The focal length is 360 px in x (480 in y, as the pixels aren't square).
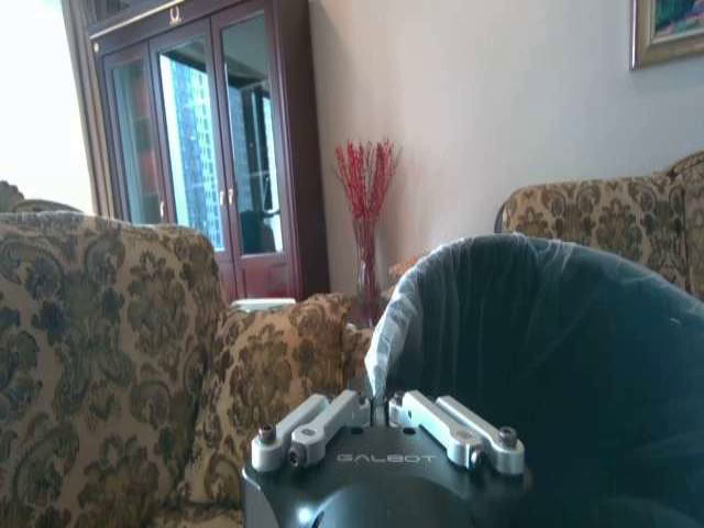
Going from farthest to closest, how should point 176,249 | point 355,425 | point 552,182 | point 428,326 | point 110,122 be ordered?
point 110,122 → point 552,182 → point 176,249 → point 428,326 → point 355,425

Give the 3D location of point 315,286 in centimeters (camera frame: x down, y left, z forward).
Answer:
(9.4, 26.1, 227.6)

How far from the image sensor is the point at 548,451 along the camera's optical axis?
9.70 inches

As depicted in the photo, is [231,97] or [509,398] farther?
[231,97]

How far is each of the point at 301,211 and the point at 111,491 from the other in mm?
1568

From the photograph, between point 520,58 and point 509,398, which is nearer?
point 509,398

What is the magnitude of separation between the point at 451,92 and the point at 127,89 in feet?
7.36

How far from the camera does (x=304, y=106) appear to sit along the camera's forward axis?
224.9 cm

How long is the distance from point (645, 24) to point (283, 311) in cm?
206.9

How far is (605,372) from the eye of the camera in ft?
0.76

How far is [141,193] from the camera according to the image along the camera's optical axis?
259.5 cm

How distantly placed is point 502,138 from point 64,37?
115.63 inches

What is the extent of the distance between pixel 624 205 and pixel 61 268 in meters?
2.06

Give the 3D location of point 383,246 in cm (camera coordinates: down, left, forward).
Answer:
(-9.7, -17.8, 234.9)

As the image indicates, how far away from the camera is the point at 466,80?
6.830 feet

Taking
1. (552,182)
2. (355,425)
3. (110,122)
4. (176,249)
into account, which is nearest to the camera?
(355,425)

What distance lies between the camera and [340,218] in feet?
8.00

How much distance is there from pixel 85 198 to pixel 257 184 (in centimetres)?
135.1

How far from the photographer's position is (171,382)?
90.6cm

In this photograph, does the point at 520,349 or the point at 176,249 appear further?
the point at 176,249

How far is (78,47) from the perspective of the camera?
8.176 ft

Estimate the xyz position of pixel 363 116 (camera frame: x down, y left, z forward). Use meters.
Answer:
(-0.732, -0.047, 2.320)

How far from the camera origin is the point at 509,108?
201.6 cm
